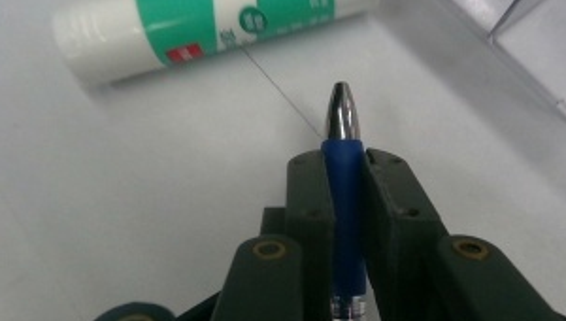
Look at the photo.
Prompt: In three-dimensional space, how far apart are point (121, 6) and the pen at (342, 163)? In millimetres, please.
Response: 79

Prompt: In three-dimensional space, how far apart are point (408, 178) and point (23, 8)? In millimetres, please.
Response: 152

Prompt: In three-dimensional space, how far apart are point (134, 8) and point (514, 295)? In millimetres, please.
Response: 117

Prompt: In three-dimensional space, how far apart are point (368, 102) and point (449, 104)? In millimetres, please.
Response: 26

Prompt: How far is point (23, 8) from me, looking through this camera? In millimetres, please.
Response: 156

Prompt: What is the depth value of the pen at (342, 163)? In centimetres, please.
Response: 9.7

